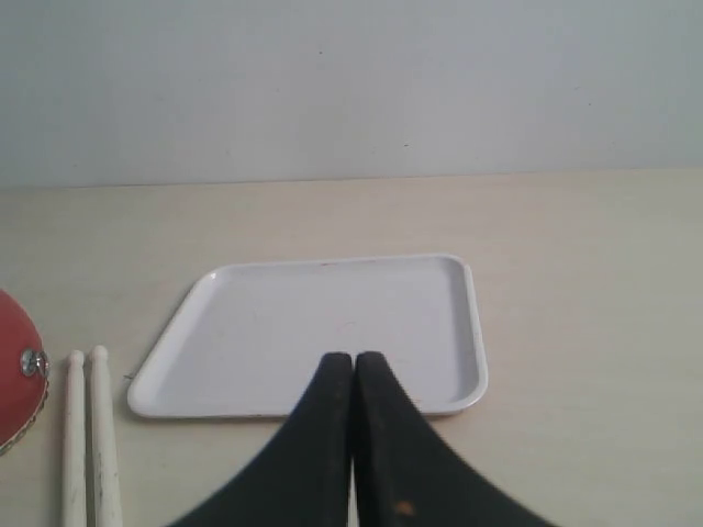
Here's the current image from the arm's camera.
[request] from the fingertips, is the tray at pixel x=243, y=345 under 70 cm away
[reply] Yes
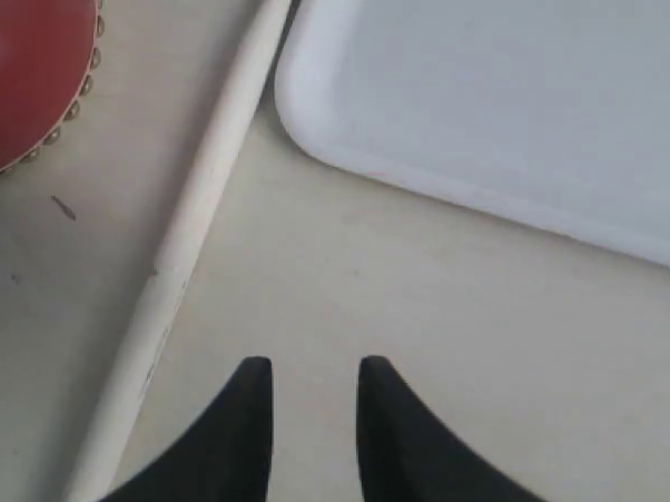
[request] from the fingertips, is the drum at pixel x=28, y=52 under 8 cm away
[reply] No
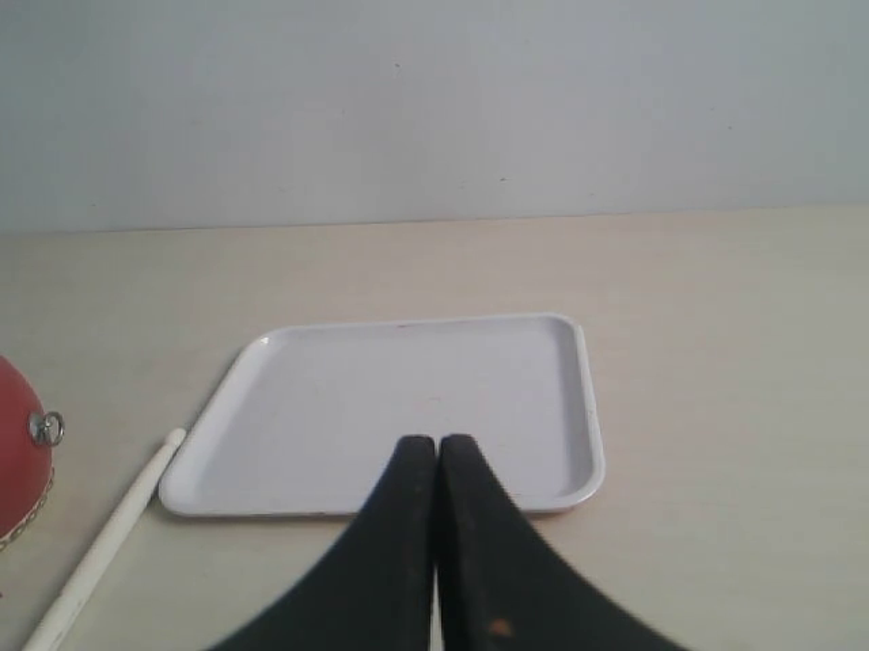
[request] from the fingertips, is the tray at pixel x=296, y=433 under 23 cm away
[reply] No
